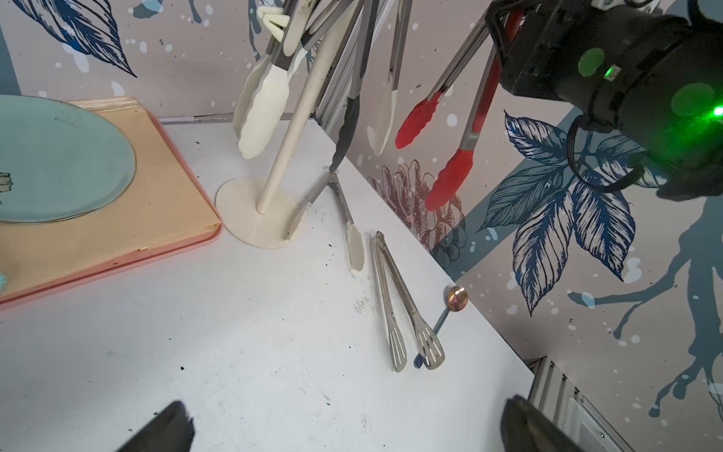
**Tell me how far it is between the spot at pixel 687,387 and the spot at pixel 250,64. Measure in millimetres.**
947 millimetres

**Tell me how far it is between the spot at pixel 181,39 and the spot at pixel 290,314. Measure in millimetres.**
456 millimetres

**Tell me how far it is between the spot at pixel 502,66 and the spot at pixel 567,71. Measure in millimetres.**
42 millimetres

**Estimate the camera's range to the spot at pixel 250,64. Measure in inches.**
24.7 inches

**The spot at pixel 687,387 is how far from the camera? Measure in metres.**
0.545 metres

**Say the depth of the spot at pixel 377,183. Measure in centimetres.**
81.0 centimetres

